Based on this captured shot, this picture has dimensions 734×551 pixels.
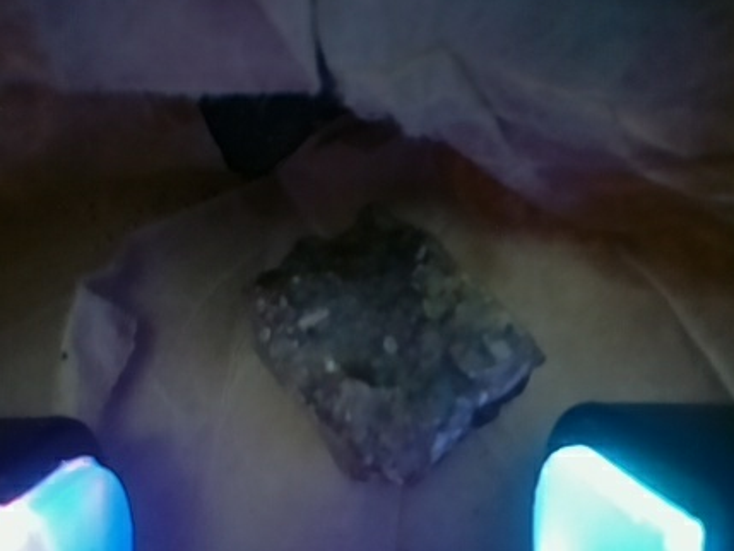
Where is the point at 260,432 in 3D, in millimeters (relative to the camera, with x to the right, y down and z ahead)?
(-15, 22, 80)

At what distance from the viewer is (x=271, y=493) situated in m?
0.077

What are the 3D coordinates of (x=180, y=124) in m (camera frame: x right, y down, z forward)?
(-0.030, -0.025, 0.089)

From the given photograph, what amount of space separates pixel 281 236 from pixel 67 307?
34 mm

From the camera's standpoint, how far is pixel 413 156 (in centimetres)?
9.1

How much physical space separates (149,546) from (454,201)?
0.067m

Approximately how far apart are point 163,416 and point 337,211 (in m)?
0.040

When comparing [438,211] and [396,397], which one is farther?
[438,211]

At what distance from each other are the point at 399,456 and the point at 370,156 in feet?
0.155

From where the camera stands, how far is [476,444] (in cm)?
8.5

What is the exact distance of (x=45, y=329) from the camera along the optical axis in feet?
0.259

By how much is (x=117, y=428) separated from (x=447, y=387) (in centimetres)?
4.6

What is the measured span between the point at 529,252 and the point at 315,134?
39mm

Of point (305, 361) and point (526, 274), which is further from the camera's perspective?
point (526, 274)

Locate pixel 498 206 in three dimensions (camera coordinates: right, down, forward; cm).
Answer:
(2.1, -1.1, 9.3)

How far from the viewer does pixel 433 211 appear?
0.091 metres

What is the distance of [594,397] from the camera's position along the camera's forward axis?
9.0 centimetres

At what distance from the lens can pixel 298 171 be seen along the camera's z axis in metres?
0.091

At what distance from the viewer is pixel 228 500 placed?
2.98 inches

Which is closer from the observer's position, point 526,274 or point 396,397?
point 396,397

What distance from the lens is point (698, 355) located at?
0.090 metres
